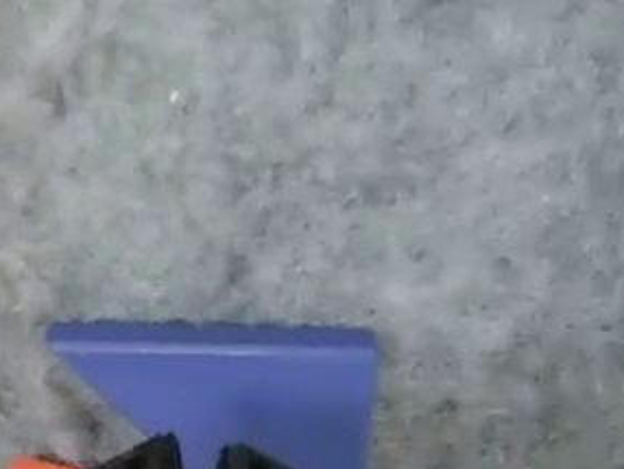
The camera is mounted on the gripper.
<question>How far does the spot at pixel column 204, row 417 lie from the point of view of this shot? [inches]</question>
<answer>5.7 inches.</answer>
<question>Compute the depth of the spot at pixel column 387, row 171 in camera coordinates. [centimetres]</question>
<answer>14.4 centimetres.</answer>
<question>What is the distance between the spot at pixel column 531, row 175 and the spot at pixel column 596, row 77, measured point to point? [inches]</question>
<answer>0.6 inches.</answer>
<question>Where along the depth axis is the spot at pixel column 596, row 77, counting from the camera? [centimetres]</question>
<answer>14.4 centimetres.</answer>
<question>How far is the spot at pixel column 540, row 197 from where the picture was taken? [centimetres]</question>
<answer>14.9 centimetres.</answer>
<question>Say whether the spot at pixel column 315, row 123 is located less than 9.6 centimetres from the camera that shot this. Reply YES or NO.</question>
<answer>NO.</answer>
